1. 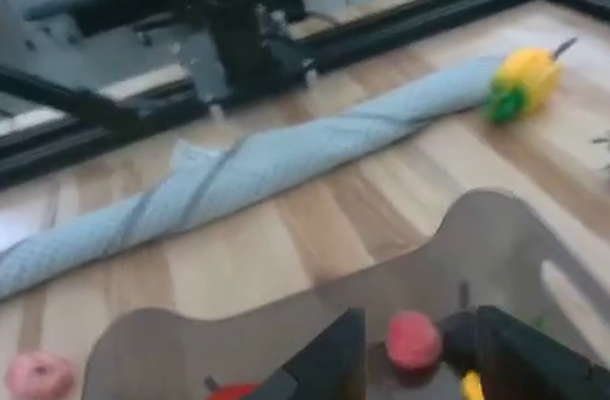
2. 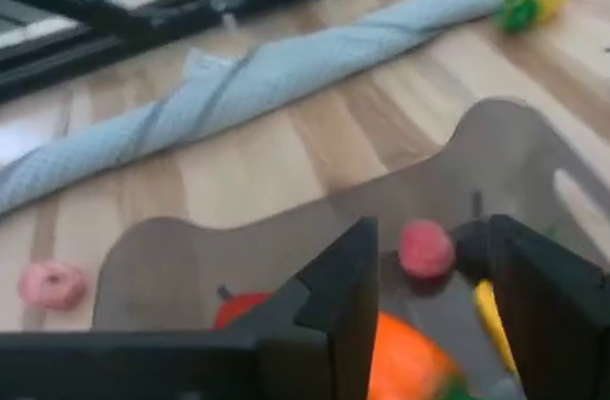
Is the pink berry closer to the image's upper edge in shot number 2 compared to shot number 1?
yes
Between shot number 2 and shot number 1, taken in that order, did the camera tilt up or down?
up
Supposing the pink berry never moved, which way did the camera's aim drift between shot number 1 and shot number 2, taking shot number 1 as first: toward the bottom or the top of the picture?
the bottom
